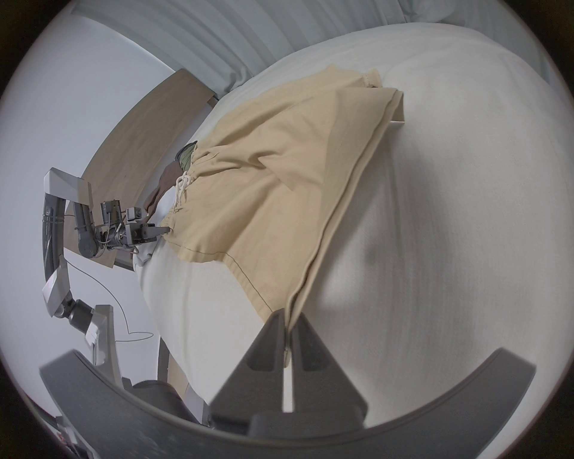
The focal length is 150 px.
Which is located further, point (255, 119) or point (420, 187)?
point (255, 119)

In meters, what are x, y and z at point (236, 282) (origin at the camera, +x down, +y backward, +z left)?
(0.051, -0.145, 0.048)

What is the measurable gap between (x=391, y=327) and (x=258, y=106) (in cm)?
36.6

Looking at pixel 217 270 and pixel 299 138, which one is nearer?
pixel 299 138

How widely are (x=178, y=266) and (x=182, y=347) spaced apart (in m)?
0.135

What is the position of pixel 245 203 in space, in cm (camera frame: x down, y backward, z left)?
(-2.9, -16.1, 4.3)

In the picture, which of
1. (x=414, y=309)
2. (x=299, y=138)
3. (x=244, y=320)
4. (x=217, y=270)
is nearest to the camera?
(x=414, y=309)

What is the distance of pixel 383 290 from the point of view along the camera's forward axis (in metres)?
0.079

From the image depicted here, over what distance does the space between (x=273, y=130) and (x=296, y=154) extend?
5.6cm

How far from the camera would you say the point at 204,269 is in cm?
18.6

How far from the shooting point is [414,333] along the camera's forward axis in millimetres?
61

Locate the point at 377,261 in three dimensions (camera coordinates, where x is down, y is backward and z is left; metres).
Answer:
(0.019, -0.087, -0.057)

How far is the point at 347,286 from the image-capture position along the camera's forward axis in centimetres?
9.2

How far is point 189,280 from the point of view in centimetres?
20.1

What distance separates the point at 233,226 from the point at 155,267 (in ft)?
1.117

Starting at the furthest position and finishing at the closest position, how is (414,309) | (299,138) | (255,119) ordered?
(255,119) > (299,138) > (414,309)

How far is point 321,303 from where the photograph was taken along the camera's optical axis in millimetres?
97

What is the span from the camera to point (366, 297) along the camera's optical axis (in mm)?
83

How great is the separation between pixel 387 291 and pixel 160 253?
0.461m

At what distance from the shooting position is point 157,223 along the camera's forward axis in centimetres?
38.8

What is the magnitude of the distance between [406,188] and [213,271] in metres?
0.206

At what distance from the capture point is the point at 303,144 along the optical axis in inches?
5.63

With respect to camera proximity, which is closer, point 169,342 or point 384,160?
point 384,160
